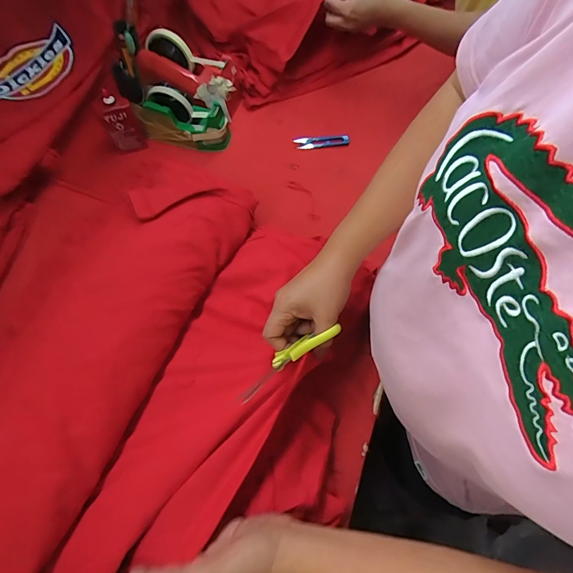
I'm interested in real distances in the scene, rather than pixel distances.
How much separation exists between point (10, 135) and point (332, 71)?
0.60 m

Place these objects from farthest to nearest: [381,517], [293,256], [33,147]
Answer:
[381,517]
[33,147]
[293,256]

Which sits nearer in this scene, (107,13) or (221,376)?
(221,376)

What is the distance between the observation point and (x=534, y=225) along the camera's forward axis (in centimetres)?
19.8

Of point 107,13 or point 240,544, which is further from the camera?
point 107,13

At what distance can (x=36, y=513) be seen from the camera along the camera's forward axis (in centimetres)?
37.5

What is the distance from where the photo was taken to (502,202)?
21.2 centimetres

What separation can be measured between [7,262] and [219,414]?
1.451 feet

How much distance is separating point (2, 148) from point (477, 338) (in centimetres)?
70.9

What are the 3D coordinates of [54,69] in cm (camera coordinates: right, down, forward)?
(-42.5, -39.9, 67.5)

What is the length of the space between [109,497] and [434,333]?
0.40m

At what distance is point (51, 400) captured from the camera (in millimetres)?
410

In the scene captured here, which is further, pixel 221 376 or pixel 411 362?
pixel 221 376

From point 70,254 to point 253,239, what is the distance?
277mm

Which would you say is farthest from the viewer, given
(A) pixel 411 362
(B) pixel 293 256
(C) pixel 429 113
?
(B) pixel 293 256

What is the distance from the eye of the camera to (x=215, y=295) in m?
0.54

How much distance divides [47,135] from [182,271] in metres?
0.38

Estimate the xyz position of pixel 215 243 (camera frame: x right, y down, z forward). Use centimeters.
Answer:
(-10.1, -6.1, 52.7)

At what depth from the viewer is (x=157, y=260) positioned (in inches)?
18.88

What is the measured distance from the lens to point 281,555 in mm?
333

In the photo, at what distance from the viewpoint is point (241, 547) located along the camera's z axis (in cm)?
34.3

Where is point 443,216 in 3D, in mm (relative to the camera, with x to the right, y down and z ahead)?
(108, -48, 253)

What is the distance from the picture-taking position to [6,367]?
465 mm
